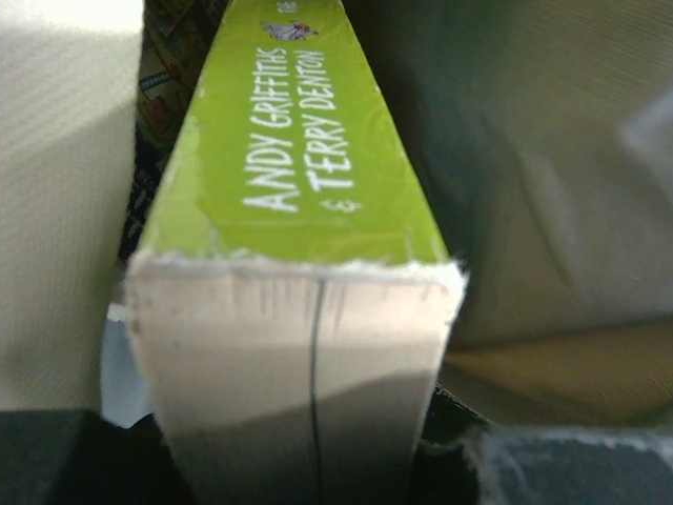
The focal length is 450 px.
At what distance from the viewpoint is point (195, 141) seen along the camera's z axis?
0.069m

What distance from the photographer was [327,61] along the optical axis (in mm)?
103

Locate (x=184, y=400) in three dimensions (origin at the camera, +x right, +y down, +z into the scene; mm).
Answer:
(-18, 18, 55)

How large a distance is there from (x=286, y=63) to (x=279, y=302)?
2.68 inches

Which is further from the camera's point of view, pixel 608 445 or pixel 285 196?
pixel 285 196

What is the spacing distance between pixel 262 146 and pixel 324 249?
26mm

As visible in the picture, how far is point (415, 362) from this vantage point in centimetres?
5.4

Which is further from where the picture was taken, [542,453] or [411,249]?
[411,249]

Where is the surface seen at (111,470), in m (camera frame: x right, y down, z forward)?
(-0.015, 0.015, 0.031)

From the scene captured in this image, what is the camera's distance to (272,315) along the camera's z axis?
0.050 meters

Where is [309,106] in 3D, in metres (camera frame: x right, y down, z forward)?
(-0.005, -0.026, 0.082)

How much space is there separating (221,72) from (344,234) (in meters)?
0.057

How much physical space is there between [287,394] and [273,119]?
0.149ft

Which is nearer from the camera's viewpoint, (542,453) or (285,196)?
(542,453)

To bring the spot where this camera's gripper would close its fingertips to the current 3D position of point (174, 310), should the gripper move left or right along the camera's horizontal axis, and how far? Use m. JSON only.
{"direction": "left", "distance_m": 0.017}

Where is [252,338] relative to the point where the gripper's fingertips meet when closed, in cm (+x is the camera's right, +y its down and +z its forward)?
(-0.9, -1.7, -9.7)

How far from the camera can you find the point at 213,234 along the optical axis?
0.052 metres

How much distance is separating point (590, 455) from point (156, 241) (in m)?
0.045

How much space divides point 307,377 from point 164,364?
0.054 feet

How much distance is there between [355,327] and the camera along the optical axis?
0.051 metres

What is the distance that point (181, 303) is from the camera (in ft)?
0.160

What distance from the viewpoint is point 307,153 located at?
0.225 ft

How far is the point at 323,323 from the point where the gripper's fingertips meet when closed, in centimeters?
9.9

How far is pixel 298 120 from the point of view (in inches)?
3.03
